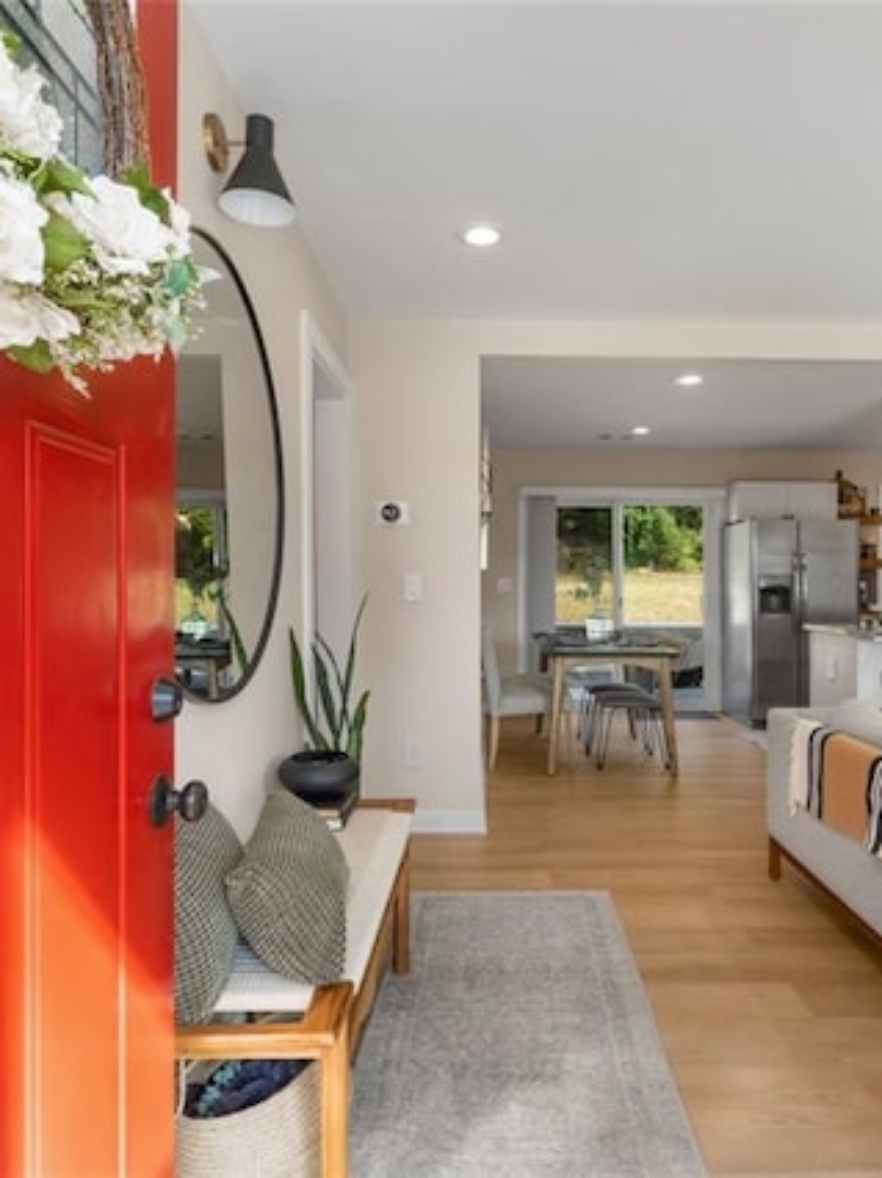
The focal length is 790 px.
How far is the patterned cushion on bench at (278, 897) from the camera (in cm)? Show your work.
Endpoints: (288, 791), (285, 978)
Actual size ≈ 32.1 cm
Size in pixels = sqrt((288 - 285)^2 + (978 - 791)^2) = 187 px
Distance = focal length * actual size / size in pixels = 790 * 32.1 / 187 = 135.6 cm
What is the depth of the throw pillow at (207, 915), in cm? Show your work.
Endpoints: (209, 805), (207, 1020)
Actual size ≈ 36.0 cm
Size in pixels = sqrt((209 - 207)^2 + (1020 - 805)^2) = 215 px
Distance = focal length * actual size / size in pixels = 790 * 36.0 / 215 = 132.3 cm
